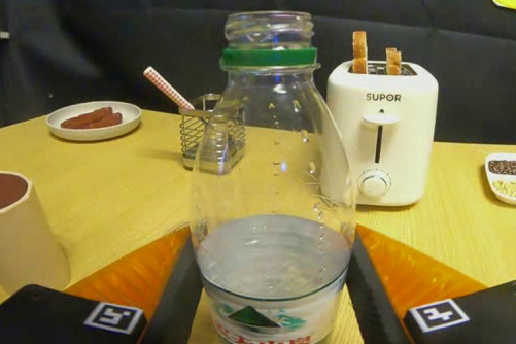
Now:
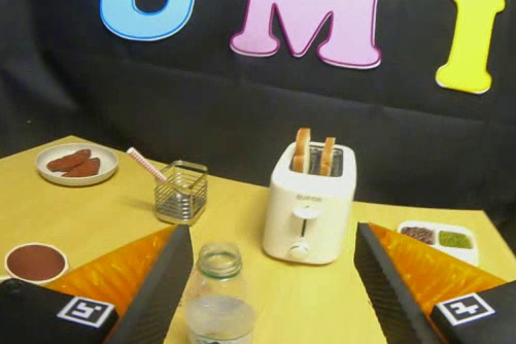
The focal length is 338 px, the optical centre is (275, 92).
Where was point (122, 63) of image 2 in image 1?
[146, 13]
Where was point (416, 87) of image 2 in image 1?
[472, 7]
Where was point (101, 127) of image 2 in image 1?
[126, 89]
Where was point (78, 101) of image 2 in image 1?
[101, 66]
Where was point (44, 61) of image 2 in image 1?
[64, 27]
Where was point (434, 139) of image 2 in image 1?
[500, 68]
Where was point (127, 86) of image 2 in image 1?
[152, 37]
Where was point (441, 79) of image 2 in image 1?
out of view
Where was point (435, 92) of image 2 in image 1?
[492, 13]
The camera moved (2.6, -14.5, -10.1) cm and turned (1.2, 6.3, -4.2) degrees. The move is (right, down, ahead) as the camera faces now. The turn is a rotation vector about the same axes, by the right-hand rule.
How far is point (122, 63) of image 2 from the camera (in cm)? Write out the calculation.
Match in image 1: (146, 13)
Lens distortion: too large to triangulate
Depth ≈ 85.0 cm
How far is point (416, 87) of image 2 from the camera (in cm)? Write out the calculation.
Match in image 1: (472, 7)
Lens distortion: too large to triangulate
Depth ≈ 74.7 cm
